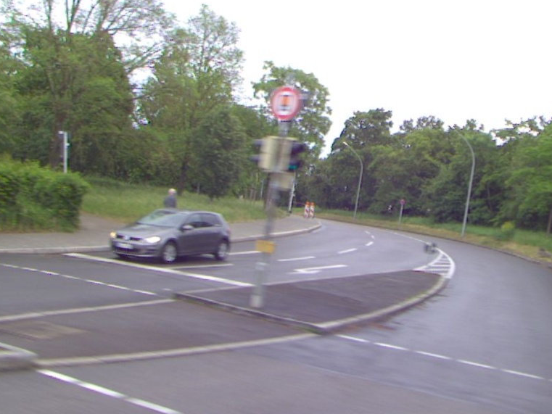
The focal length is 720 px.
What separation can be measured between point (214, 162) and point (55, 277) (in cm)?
2385

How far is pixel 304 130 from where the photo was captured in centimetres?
4986

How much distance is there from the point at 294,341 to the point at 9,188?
14.2 metres

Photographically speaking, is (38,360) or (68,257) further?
(68,257)

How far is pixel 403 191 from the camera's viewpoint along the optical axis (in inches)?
2966

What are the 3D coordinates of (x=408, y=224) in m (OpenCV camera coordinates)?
(13.38, 1.74, 71.12)

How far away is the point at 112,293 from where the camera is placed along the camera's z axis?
13798 mm

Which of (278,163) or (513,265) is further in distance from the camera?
(278,163)

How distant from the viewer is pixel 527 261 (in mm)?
38905

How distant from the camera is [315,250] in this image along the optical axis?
29991 millimetres

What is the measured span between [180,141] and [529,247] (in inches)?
913

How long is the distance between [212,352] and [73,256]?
40.2 ft

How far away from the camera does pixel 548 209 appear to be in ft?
169

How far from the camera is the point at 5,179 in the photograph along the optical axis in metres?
22.1

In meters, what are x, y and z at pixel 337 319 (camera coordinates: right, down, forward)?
(1.12, 1.97, 12.79)

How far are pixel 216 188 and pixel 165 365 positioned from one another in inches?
1207

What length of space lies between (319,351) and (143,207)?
22940 millimetres

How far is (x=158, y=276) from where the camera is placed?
17230mm

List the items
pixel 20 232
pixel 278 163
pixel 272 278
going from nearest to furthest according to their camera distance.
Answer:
1. pixel 272 278
2. pixel 20 232
3. pixel 278 163

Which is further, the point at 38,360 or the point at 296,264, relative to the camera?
the point at 296,264

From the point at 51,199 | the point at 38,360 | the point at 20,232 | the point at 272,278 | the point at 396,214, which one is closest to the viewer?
the point at 38,360

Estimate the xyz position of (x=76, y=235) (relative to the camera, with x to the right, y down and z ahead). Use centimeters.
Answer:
(-640, 92, 2371)

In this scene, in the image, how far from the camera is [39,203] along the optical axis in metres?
24.7
